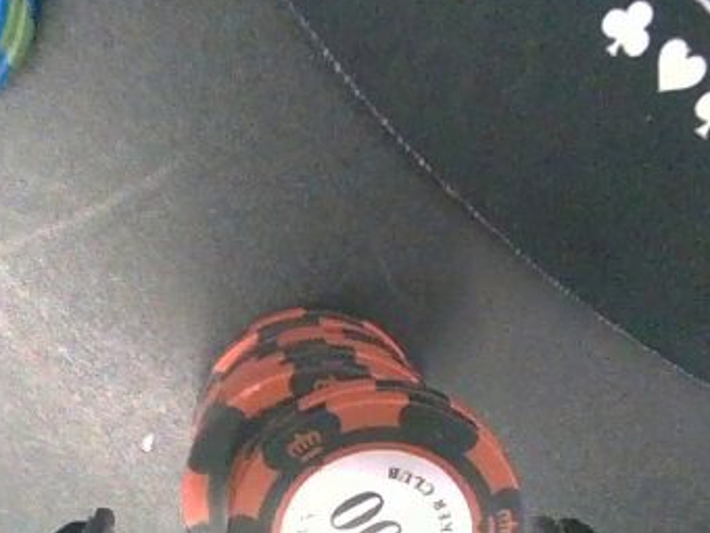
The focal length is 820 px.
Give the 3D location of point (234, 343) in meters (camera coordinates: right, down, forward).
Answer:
(-0.020, 0.013, 0.136)

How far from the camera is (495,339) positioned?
0.497 ft

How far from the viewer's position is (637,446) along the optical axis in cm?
15.9

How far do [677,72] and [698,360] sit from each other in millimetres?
52

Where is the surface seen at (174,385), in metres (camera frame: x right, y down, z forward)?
(-0.033, 0.022, 0.147)

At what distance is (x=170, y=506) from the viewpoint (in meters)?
0.152

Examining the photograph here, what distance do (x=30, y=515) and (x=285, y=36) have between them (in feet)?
0.326

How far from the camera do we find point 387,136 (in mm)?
141

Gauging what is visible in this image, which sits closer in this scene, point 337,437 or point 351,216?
point 337,437

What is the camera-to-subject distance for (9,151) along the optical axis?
0.441ft

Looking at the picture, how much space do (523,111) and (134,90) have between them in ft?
0.214

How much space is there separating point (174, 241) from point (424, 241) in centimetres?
4.4

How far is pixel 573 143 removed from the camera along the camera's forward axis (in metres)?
0.142

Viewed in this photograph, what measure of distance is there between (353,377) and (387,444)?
0.011 meters

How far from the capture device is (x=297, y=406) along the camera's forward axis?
0.103m

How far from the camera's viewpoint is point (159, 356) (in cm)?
14.5

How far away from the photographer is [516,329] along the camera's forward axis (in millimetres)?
151

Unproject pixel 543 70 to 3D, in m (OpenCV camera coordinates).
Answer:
(0.031, -0.033, 0.139)

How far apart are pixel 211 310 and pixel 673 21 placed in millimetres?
92

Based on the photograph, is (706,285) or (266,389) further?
(706,285)

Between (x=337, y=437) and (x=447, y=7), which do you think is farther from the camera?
(x=447, y=7)
